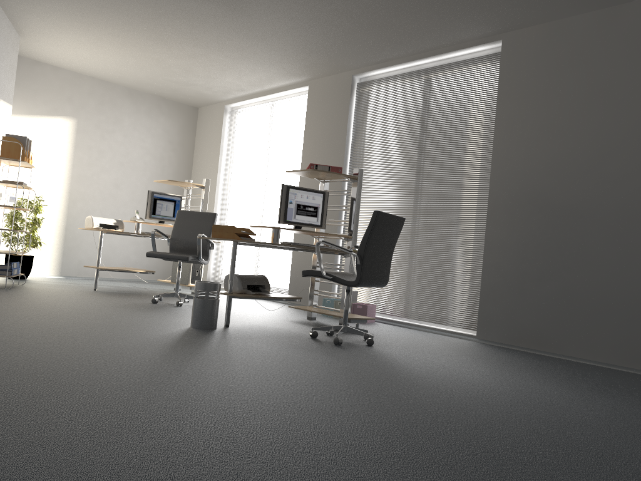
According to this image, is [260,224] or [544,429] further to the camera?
[260,224]

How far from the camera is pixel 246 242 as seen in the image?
4.50m

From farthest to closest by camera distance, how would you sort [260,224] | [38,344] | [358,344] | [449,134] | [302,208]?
[260,224] > [449,134] > [302,208] > [358,344] > [38,344]

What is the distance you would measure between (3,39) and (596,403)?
669cm

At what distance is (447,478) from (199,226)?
4.98 meters

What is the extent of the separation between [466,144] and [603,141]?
4.48 feet

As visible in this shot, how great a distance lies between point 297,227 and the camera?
17.8 ft

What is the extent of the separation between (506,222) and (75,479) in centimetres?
449

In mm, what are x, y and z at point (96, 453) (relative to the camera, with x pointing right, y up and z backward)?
(-670, -638, -1661)

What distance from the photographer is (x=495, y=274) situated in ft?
17.1

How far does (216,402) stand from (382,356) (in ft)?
5.98

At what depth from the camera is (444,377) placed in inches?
133

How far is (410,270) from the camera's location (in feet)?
19.8

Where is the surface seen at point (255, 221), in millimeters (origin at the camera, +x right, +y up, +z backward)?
(-980, 286, -8321)

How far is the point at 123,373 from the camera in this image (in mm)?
2684

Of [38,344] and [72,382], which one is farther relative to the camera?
[38,344]

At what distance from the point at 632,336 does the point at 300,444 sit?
3.48 m

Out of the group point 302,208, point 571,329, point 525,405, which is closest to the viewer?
point 525,405

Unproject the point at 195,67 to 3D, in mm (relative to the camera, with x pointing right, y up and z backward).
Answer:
(-1646, 2282, -7318)

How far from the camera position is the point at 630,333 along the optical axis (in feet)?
14.3

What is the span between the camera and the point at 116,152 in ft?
27.9

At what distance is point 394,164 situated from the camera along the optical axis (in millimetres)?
6315
